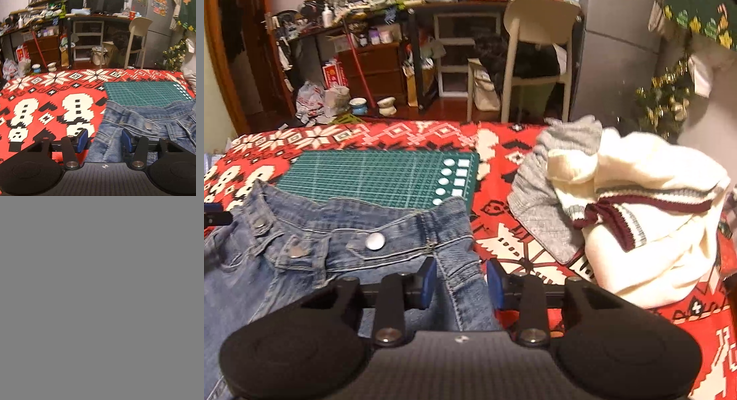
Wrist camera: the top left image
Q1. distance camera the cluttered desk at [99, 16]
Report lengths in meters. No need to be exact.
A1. Looks like 1.13 m.

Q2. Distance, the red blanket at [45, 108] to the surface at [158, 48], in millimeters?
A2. About 1715 mm apart.

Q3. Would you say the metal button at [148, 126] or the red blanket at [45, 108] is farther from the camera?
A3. the red blanket

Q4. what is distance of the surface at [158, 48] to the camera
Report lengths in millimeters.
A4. Somewhere near 1381 mm.

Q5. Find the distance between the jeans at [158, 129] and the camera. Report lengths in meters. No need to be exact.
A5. Estimated at 0.18 m.

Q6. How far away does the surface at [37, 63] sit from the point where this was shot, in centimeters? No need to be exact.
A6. Maybe 141 cm.

